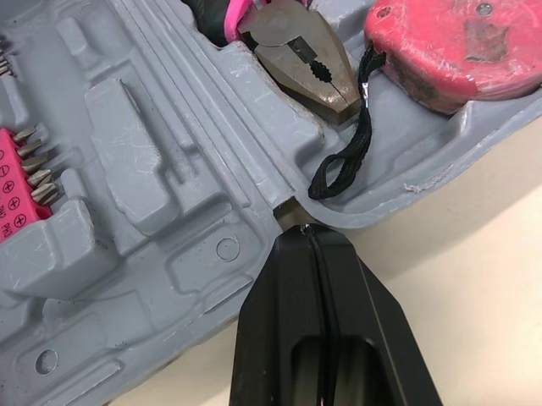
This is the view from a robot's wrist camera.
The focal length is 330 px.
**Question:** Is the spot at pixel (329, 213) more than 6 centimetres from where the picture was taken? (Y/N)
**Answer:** Y

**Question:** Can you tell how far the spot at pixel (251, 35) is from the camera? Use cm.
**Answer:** Around 12 centimetres.

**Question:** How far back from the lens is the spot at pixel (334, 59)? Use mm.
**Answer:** 112 millimetres from the camera.

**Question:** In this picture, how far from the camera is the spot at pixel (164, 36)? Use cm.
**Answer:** I'd say 13 centimetres.

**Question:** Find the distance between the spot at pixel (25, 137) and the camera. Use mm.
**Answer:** Roughly 127 millimetres from the viewpoint.

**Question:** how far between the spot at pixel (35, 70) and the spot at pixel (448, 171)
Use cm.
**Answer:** Looks like 16 centimetres.

